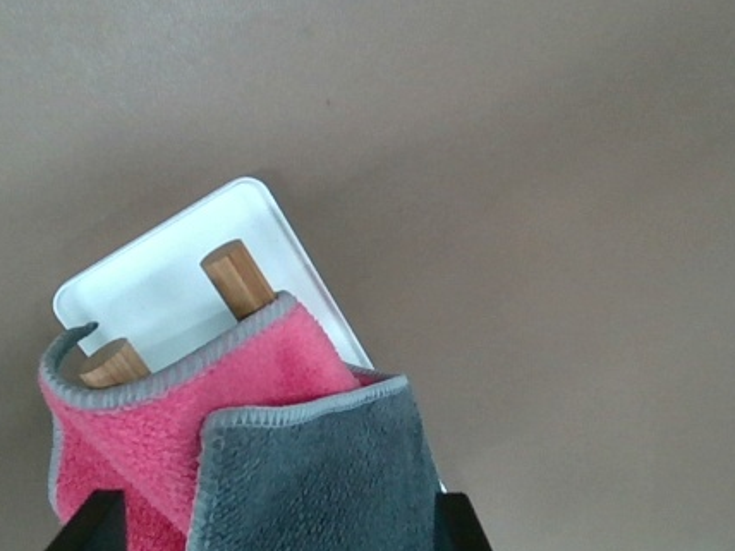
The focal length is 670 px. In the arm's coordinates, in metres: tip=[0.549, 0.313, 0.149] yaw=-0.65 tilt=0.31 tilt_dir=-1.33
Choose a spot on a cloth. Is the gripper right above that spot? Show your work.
Cloth: pixel (318, 515)
Spot straight below the gripper: (269, 477)
Error right in the picture ≈ 0.014 m
Error up in the picture ≈ -0.018 m
Picture right, in the arm's axes = (cos(yaw), sin(yaw)) = (cos(-0.65), sin(-0.65)) = (0.796, -0.605)
Picture up, in the arm's axes = (-sin(yaw), cos(yaw)) = (0.605, 0.796)
Move = error right * picture right + error up * picture up = 0.014 * (0.796, -0.605) + (-0.018) * (0.605, 0.796) = (0.000, -0.023) m
Target = tip + move = (0.549, 0.313) + (0.000, -0.023) = (0.549, 0.290) m
Length of the move = sqrt(0.000^2 + (-0.023)^2) = 0.023 m
Lined up (within 0.02 m)? 0.023 >= 0.02, so no
